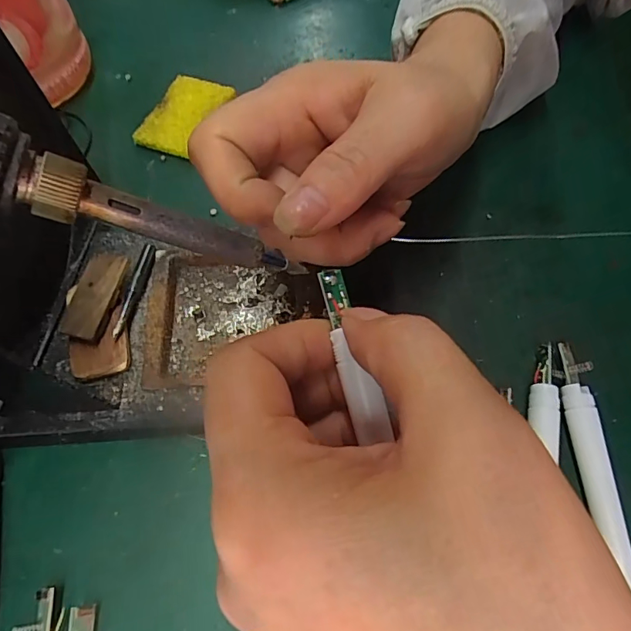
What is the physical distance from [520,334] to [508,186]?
85 millimetres

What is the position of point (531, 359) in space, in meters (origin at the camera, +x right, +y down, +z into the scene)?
(0.096, 0.020, 0.205)

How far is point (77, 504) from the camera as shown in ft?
0.615

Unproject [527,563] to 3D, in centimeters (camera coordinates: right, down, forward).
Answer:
(3.5, 4.1, 7.7)

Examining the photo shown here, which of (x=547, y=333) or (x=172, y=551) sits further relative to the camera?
(x=547, y=333)

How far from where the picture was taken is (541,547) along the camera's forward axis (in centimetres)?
7.8

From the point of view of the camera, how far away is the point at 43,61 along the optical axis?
0.257 metres

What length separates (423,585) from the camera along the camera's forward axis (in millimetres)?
77

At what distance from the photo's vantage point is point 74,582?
176mm

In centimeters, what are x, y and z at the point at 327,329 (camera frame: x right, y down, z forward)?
(0.4, 0.4, 14.1)

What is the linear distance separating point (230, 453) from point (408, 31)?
21.4cm

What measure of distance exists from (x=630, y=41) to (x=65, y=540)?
0.446 m

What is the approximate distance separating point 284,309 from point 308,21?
0.219 meters

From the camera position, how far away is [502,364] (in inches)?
8.10

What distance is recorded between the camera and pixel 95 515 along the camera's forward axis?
0.608 ft

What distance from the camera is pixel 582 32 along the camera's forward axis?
0.315 m

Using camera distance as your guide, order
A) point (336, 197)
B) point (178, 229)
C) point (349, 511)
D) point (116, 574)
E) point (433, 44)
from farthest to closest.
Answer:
1. point (433, 44)
2. point (116, 574)
3. point (336, 197)
4. point (178, 229)
5. point (349, 511)

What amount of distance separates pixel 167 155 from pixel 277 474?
228 mm

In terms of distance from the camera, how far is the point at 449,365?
10.2cm

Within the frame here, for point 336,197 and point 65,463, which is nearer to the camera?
point 336,197

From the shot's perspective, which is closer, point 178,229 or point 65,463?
point 178,229

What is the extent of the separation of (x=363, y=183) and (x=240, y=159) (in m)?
0.040

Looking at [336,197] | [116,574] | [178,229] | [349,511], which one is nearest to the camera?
[349,511]
